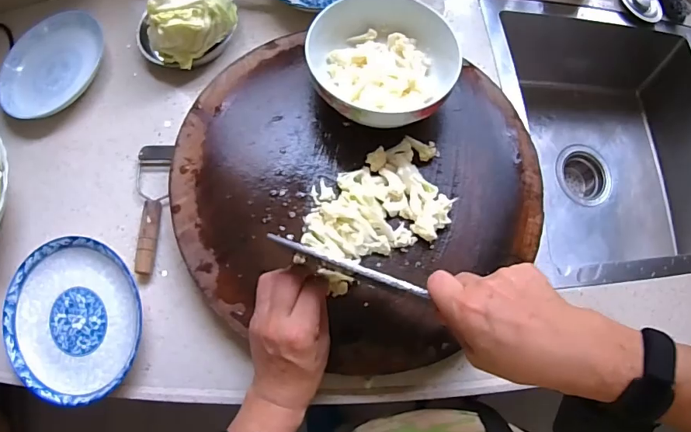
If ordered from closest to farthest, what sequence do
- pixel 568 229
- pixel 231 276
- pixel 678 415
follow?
pixel 678 415
pixel 231 276
pixel 568 229

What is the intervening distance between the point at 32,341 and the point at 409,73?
0.511 meters

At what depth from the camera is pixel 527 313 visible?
0.286m

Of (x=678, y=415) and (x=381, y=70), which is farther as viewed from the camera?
(x=381, y=70)

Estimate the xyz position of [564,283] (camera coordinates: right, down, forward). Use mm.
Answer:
(245, 74, 490)

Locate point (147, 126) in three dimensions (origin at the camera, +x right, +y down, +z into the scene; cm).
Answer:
(-23.9, -11.0, 53.8)

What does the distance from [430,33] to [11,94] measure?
1.842 ft

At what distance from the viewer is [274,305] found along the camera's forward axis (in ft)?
1.234

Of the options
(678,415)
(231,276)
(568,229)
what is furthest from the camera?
(568,229)

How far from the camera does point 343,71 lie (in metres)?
0.479

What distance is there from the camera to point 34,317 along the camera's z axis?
0.454 m

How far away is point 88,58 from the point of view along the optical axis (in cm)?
54.5

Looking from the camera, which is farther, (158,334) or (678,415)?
(158,334)

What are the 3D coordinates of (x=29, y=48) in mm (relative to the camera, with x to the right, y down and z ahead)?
(-449, -244, 546)

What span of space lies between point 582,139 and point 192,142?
643 millimetres

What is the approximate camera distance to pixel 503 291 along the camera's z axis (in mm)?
298

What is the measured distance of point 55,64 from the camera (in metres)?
0.561

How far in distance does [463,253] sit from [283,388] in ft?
0.694

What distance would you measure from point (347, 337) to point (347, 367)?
2.8 cm

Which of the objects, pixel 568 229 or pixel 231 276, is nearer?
pixel 231 276

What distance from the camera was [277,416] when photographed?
37.3cm

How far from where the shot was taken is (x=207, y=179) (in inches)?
18.48

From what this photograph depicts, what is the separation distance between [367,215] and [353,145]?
0.080 metres
